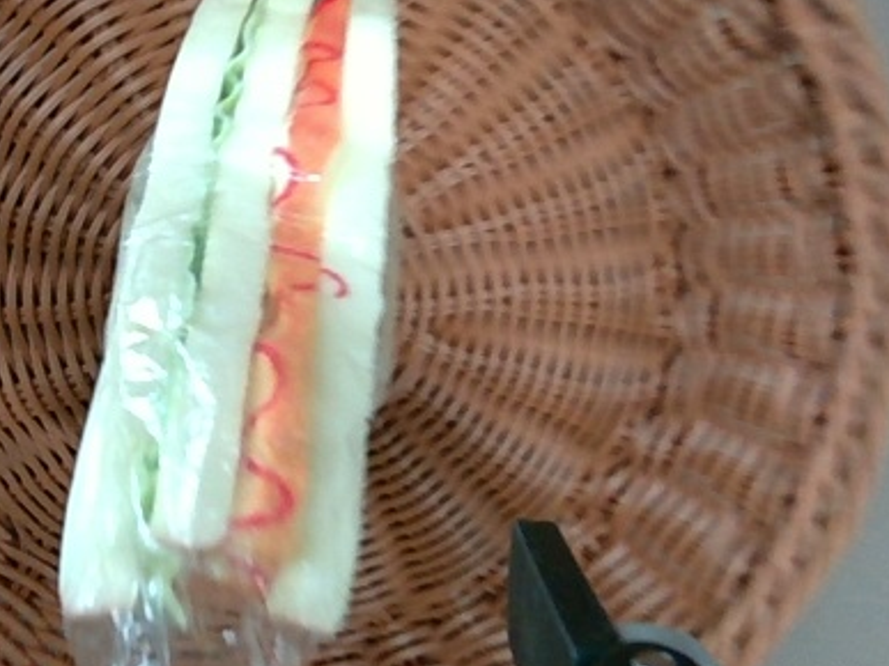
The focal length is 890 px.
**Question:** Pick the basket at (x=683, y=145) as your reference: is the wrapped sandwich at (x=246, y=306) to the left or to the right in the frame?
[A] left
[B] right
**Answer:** [A] left

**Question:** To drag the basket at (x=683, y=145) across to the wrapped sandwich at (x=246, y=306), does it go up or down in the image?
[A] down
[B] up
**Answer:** [A] down

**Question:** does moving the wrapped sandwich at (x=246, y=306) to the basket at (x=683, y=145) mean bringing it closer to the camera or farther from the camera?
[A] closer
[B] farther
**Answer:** [B] farther

